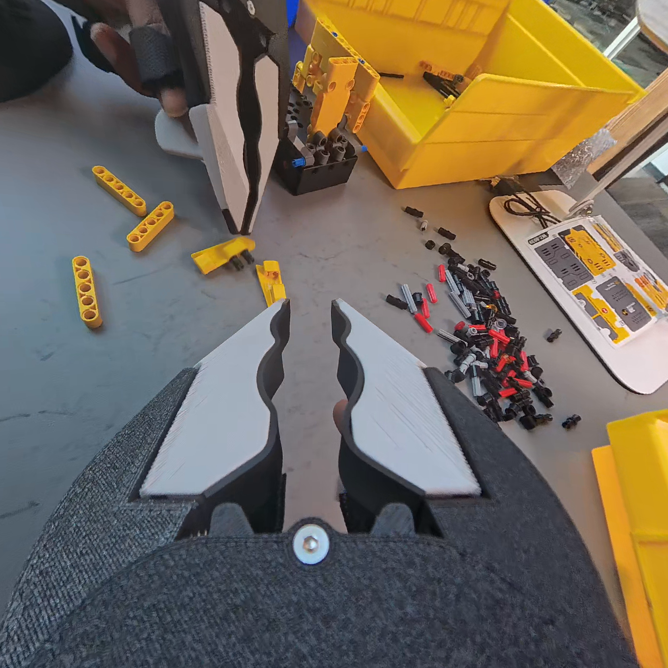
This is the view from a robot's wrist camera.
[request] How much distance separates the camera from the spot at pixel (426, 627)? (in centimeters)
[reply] 4.4 centimeters
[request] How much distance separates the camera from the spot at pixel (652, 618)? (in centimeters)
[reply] 16.8 centimeters
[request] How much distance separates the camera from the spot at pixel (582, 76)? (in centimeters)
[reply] 38.3 centimeters
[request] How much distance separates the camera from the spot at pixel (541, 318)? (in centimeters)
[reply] 29.3 centimeters
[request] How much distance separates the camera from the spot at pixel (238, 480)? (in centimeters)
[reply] 6.4 centimeters
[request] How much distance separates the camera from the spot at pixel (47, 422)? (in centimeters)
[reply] 13.3 centimeters
